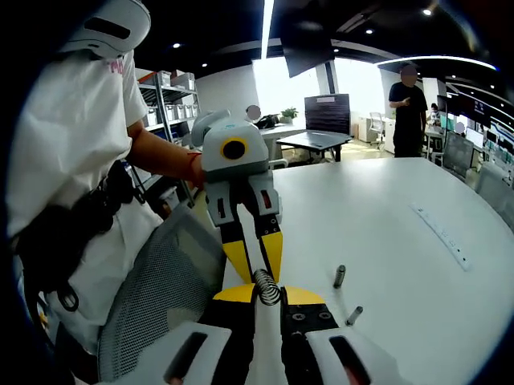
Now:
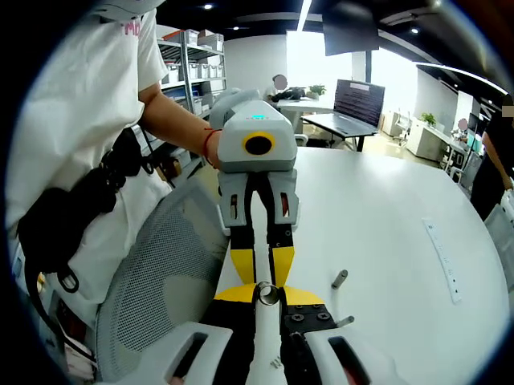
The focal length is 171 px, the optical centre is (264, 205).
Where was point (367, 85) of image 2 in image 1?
[332, 96]
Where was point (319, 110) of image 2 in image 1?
[293, 132]
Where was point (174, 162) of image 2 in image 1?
[164, 205]
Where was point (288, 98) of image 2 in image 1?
[263, 127]
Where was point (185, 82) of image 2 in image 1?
[163, 124]
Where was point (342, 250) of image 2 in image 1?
[337, 250]
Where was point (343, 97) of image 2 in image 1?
[312, 114]
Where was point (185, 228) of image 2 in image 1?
[181, 255]
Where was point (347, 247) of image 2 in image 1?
[341, 247]
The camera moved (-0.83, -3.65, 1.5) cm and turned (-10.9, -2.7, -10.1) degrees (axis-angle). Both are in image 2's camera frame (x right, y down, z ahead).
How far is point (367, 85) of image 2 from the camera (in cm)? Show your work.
In image 1: (332, 96)
Lens distortion: too large to triangulate
Depth ~ 57.5 cm
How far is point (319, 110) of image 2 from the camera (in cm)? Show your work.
In image 1: (293, 132)
Lens distortion: too large to triangulate
Depth ~ 180.5 cm
